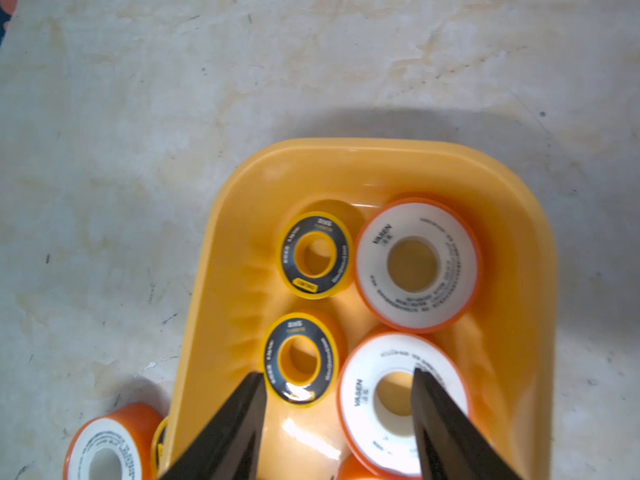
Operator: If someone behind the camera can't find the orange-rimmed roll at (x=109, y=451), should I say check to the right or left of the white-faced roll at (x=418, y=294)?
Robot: Left.
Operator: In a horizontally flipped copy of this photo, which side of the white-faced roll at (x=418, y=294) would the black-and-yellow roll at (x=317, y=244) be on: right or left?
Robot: Right.
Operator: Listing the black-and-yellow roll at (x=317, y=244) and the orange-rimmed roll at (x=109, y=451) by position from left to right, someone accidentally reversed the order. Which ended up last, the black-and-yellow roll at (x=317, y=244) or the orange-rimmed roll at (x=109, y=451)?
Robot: The orange-rimmed roll.
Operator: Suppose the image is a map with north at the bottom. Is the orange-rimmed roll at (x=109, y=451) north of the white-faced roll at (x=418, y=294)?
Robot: Yes.
